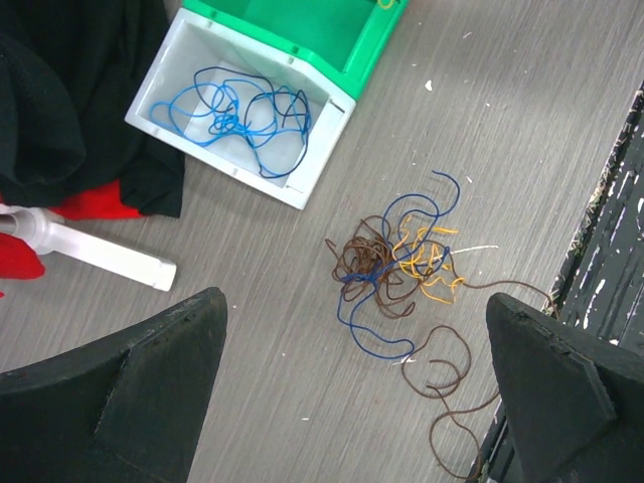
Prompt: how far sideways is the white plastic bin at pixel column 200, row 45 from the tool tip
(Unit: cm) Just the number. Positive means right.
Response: -16

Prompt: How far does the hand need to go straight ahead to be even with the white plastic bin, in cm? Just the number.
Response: 35

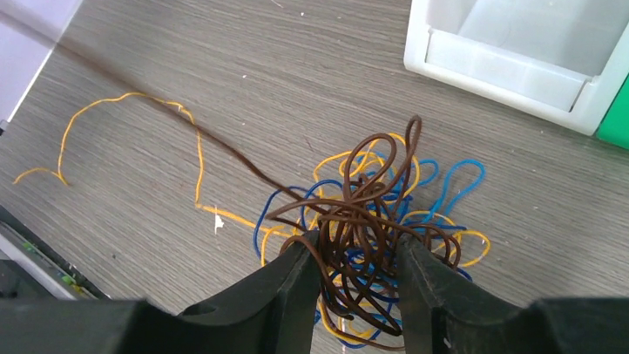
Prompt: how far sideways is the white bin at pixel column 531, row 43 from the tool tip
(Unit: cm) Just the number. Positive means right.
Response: +12

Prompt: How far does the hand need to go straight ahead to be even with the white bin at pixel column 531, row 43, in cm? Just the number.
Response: 16

